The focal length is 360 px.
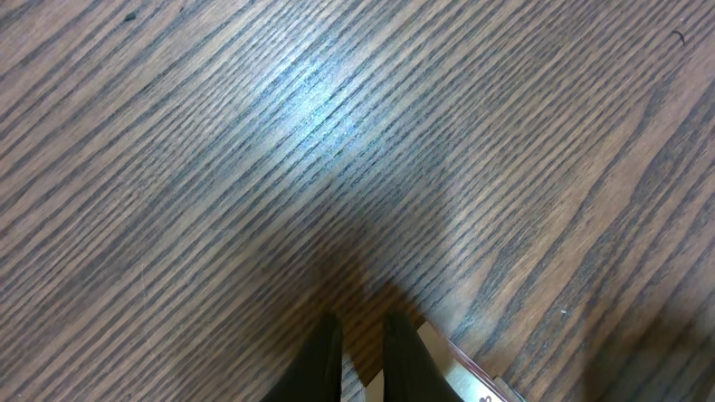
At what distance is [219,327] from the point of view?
0.374ft

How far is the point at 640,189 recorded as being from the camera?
0.393ft

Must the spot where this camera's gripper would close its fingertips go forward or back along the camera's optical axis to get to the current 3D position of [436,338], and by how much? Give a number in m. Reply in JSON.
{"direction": "forward", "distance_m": 0.018}

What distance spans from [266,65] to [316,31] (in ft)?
0.063

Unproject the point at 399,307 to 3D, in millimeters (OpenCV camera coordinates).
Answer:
(13, 34, 117)

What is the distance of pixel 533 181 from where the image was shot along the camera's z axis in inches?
4.65

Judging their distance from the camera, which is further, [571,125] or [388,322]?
[571,125]

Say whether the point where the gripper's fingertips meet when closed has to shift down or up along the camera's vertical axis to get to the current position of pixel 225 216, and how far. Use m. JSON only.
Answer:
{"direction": "up", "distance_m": 0.029}

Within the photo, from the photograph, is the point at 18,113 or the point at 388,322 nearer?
the point at 388,322

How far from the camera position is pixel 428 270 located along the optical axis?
0.117 metres

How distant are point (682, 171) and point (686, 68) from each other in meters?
0.034

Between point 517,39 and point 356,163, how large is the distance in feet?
0.218

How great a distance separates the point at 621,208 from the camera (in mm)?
120

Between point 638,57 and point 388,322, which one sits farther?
point 638,57

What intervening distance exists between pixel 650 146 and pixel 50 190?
193mm

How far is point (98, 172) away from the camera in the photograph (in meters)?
0.112

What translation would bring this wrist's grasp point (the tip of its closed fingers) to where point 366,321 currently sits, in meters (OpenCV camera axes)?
(0.004, 0.004, 0.021)

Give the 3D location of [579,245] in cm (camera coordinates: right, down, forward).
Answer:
(7.3, 1.4, 11.9)

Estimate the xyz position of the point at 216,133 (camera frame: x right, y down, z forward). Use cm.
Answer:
(-4.5, -2.2, 11.3)

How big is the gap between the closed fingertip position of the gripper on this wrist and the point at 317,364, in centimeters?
3.0

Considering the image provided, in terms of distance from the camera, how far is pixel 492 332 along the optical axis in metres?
0.118

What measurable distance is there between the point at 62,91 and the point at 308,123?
0.077 m

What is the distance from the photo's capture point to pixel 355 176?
116 mm

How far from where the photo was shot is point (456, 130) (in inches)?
4.61

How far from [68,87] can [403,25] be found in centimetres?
10.7
